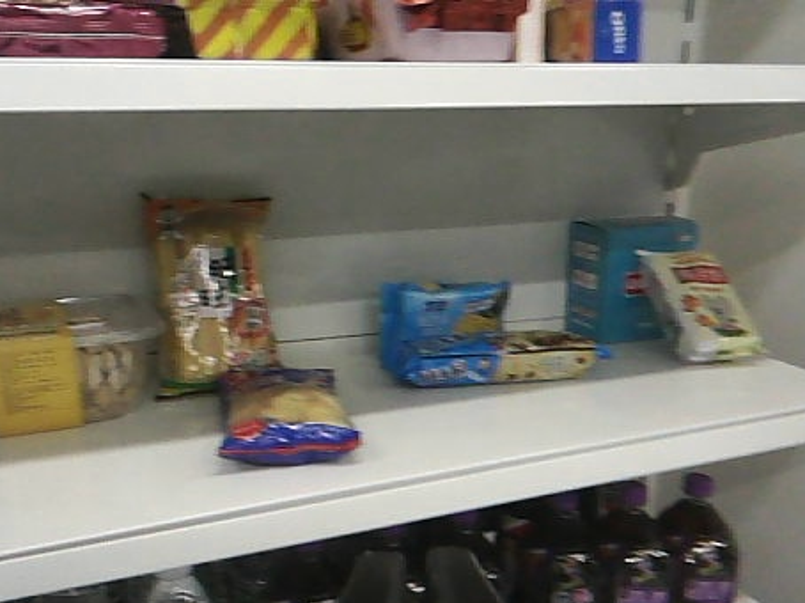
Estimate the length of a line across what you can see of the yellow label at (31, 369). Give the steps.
Actual size: about 12.2 cm
Endpoints: (22, 305), (40, 430)
Size in pixels = sqrt((40 - 22)^2 + (430 - 305)^2) = 126 px
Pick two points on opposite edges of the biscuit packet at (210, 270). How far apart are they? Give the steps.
Actual size: about 18.2 cm
Endpoints: (206, 200), (218, 377)
Size in pixels = sqrt((218 - 206)^2 + (377 - 200)^2) = 177 px
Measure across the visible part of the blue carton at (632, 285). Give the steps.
Actual size: about 15.2 cm
Endpoints: (632, 219), (632, 341)
Size in pixels = 341 - 219 = 122 px
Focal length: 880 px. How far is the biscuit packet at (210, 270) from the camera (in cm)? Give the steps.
Distance = focal length * actual size / size in pixels = 880 * 18.2 / 177 = 90.5 cm
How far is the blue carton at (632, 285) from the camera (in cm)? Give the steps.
Distance = focal length * actual size / size in pixels = 880 * 15.2 / 122 = 109.6 cm
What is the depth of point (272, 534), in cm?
66.6
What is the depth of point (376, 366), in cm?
100.1
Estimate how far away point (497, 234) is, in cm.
108.9
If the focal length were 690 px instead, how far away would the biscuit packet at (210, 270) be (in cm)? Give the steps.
Distance = focal length * actual size / size in pixels = 690 * 18.2 / 177 = 70.9 cm
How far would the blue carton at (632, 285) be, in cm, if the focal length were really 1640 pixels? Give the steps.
Distance = focal length * actual size / size in pixels = 1640 * 15.2 / 122 = 204.3 cm
